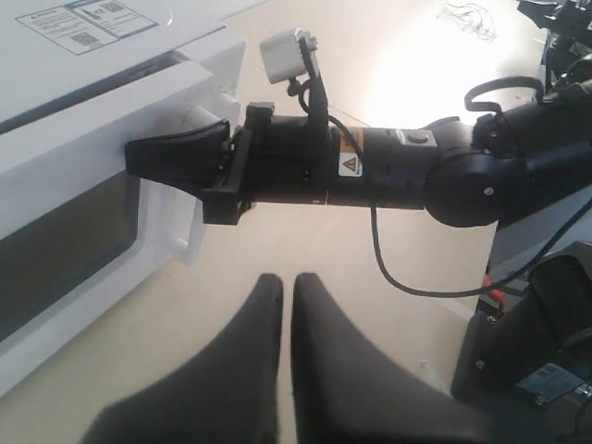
Which way, and how far, should the hand shift sideways to be centered on the microwave seen at x=102, y=74? Answer: It's 13.7 cm to the left.
What's the remaining forward stroke to the microwave seen at x=102, y=74? Answer: It's 23.3 cm.
